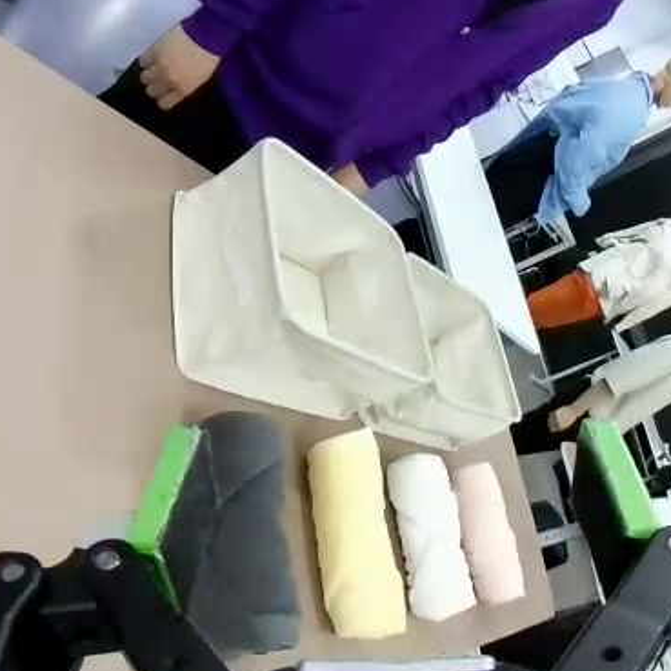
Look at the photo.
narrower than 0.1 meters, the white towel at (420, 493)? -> yes
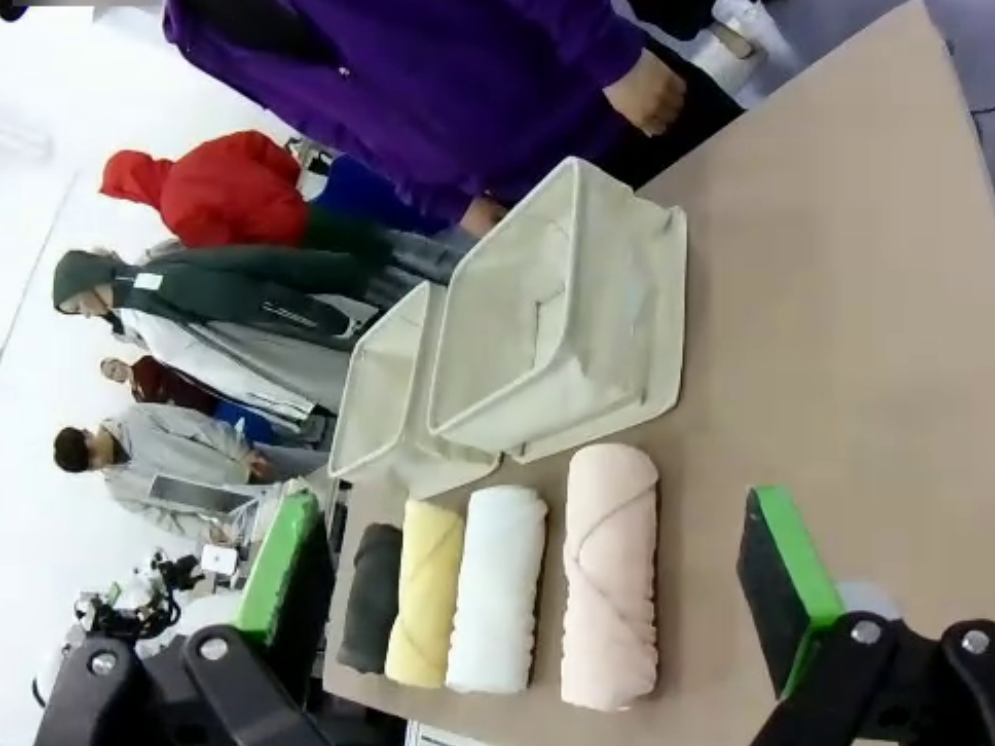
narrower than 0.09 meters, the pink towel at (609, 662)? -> yes
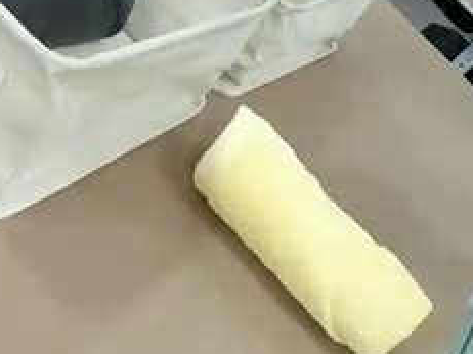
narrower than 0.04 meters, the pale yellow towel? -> no
